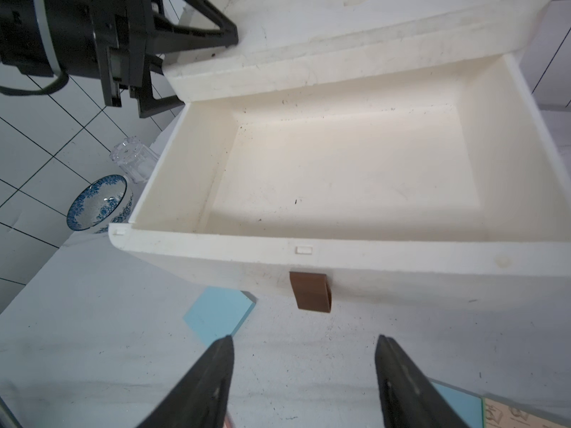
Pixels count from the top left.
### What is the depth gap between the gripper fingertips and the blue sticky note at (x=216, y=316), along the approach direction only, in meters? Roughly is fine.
0.18 meters ahead.

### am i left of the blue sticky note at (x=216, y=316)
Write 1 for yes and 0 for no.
0

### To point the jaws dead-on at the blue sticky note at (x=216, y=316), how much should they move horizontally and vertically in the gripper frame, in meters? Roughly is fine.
Go 0.13 meters left and 0.18 meters down.

